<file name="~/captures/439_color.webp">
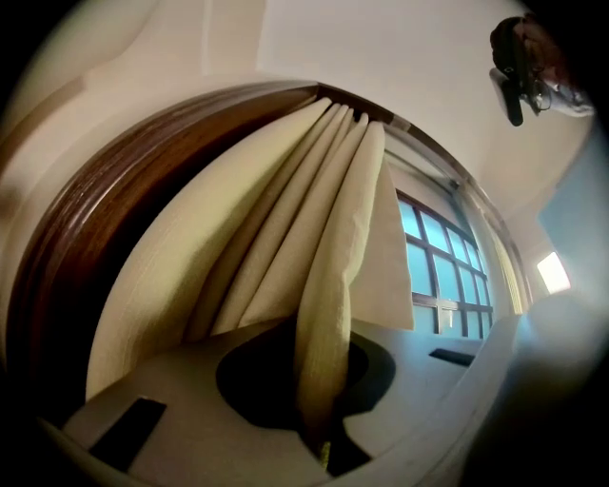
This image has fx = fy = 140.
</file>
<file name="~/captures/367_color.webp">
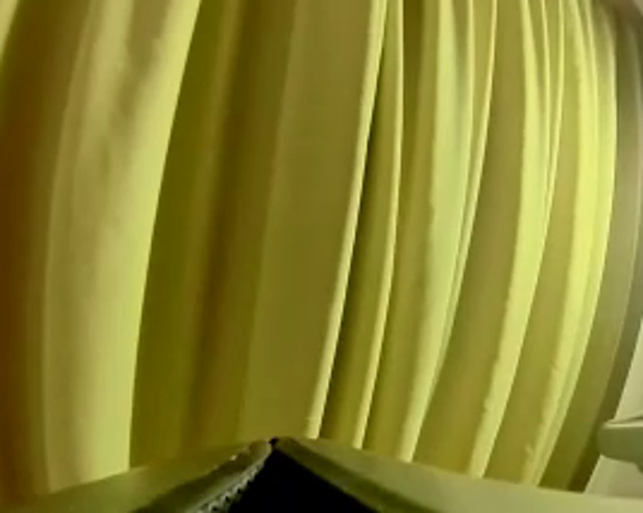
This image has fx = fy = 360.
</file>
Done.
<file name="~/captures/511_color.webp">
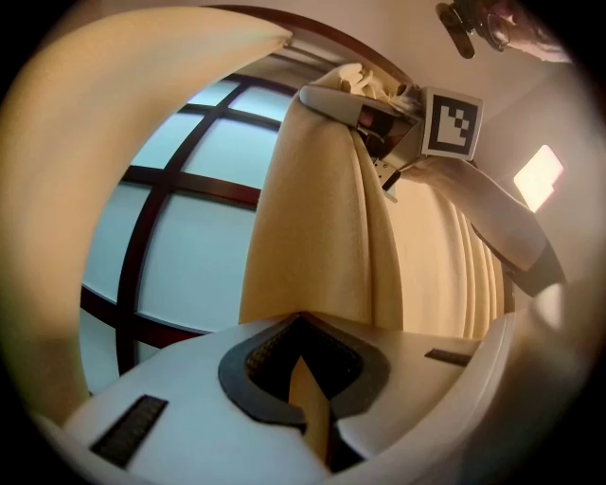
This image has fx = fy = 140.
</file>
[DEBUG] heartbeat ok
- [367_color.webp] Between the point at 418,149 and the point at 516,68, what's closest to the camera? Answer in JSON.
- {"answer": "point at 418,149"}
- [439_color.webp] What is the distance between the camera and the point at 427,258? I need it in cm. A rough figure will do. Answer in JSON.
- {"answer_cm": 50}
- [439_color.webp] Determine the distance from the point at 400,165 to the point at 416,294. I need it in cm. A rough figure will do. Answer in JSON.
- {"answer_cm": 93}
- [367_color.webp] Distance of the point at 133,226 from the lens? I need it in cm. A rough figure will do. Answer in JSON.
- {"answer_cm": 41}
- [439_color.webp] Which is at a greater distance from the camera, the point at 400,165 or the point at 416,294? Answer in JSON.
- {"answer": "point at 400,165"}
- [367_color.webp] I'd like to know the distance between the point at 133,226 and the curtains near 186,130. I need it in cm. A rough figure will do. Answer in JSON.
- {"answer_cm": 18}
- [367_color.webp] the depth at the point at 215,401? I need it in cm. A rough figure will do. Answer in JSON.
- {"answer_cm": 56}
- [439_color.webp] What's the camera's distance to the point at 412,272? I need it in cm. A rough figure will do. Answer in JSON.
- {"answer_cm": 45}
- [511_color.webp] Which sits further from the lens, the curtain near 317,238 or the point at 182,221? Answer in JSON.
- {"answer": "point at 182,221"}
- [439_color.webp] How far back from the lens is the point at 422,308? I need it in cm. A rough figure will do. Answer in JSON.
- {"answer_cm": 39}
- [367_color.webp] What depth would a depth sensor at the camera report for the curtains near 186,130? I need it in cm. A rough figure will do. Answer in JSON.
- {"answer_cm": 50}
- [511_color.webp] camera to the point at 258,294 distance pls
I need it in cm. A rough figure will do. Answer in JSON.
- {"answer_cm": 11}
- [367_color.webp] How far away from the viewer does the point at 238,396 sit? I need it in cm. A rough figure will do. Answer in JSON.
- {"answer_cm": 57}
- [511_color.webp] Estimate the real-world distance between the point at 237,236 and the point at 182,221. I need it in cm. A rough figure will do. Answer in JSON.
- {"answer_cm": 11}
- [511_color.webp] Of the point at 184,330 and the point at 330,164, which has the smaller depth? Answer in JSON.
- {"answer": "point at 330,164"}
